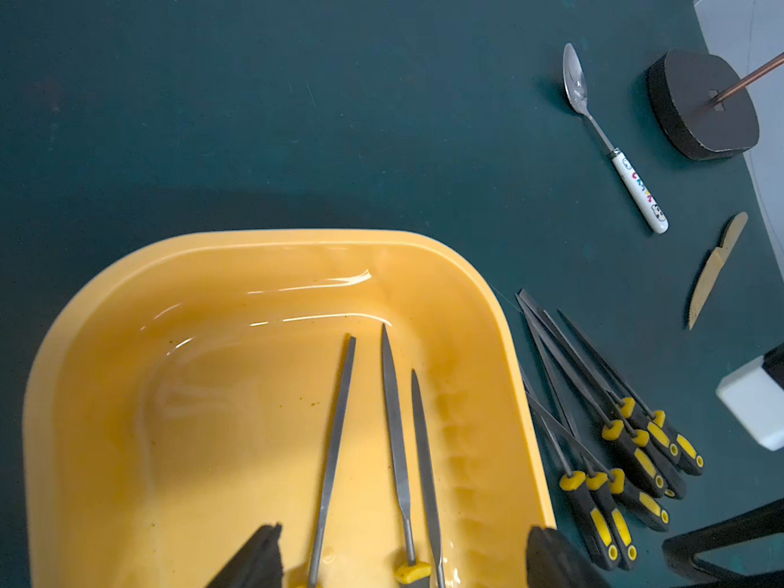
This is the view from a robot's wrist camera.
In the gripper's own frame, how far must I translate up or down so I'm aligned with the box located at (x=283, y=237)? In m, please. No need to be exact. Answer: The TCP, moving up or down in the end effector's frame to center on the box located at (x=283, y=237), needs to go 0.05 m up.
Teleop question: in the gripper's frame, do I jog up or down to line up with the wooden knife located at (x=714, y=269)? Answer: To aim directly at the wooden knife located at (x=714, y=269), the end effector must shift, in its own frame, down.
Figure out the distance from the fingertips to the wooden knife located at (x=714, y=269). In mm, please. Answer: The fingertips are 447 mm from the wooden knife located at (x=714, y=269).
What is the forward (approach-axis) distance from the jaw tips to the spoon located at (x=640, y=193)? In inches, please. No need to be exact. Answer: 12 in.
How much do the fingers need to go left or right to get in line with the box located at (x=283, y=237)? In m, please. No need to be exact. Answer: Best guess: 0.05 m left.
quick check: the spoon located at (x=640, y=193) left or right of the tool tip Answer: From what I can see, right.
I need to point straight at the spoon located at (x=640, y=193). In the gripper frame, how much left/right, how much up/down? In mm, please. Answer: Aligning the claw with the spoon located at (x=640, y=193) in the end effector's frame takes 211 mm right and 37 mm up.
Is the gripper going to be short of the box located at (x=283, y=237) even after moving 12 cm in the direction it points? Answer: No
